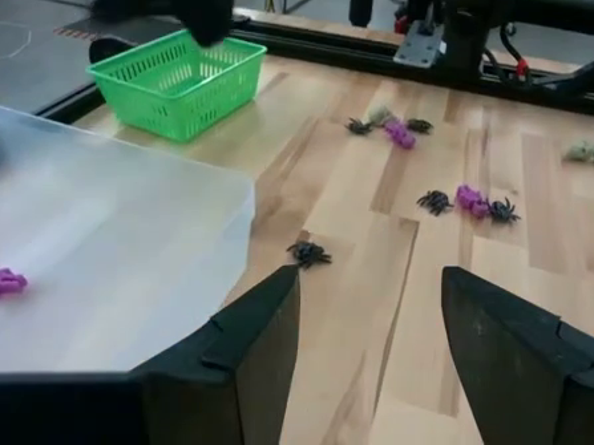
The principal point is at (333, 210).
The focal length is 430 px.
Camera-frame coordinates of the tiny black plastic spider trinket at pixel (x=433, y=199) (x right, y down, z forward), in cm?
(8.8, -0.9, 37.6)
